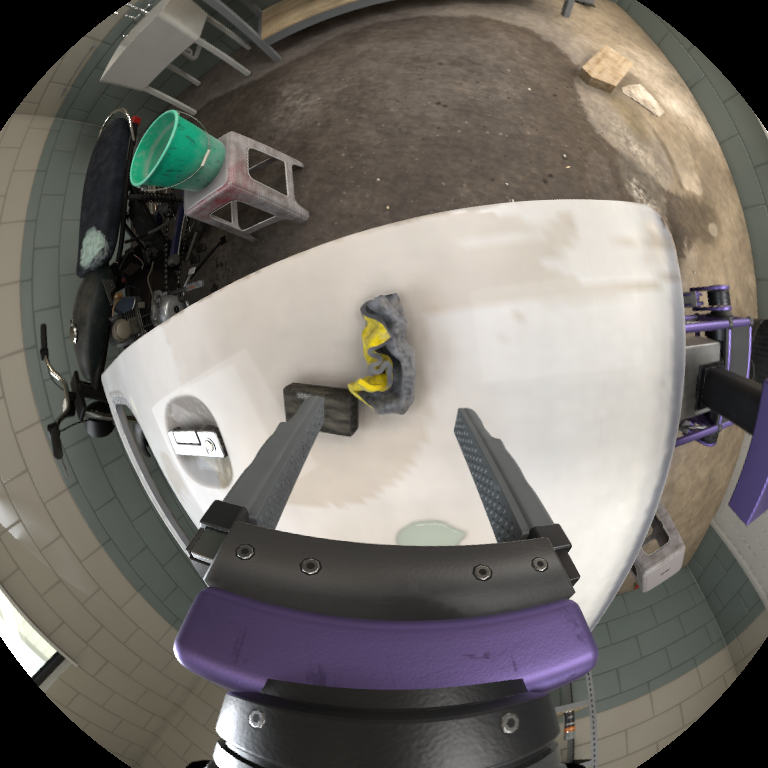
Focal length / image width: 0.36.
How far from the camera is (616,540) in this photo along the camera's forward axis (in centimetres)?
25.6

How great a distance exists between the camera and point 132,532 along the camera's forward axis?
118.5 cm

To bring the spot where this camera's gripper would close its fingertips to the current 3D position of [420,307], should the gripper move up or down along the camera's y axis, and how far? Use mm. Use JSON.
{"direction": "up", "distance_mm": 88}

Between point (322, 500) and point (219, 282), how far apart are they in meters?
1.404

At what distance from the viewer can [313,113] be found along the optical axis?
2.867ft

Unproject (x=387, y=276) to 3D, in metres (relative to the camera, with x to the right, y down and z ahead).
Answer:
(0.003, -0.099, 0.243)

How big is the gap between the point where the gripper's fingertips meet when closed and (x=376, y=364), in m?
0.078

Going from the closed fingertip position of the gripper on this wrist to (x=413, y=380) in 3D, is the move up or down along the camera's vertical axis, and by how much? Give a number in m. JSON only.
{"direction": "up", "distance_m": 0.022}

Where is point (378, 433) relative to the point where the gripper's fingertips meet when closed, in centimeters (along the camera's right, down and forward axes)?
(-1.0, 3.4, 12.3)

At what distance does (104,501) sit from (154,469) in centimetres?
51.7

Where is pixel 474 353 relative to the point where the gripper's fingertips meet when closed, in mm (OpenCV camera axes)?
(79, -47, 76)

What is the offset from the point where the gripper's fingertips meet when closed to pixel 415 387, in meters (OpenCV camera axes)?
(0.026, -0.015, 0.099)

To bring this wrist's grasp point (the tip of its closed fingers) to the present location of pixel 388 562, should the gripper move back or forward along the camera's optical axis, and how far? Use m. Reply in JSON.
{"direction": "back", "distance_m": 0.116}

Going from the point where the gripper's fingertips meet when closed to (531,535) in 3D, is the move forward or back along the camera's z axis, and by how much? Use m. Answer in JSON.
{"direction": "back", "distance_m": 0.098}

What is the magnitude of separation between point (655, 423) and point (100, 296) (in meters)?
1.402

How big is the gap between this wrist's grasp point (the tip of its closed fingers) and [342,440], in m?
0.152

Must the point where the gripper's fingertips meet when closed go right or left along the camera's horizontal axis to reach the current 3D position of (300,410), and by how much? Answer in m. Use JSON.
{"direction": "left", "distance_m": 0.049}

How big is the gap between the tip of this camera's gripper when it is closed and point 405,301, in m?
0.124

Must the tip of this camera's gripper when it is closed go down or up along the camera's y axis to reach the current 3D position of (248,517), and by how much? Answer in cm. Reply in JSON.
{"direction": "down", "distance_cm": 2.1}

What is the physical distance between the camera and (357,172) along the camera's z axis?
944mm
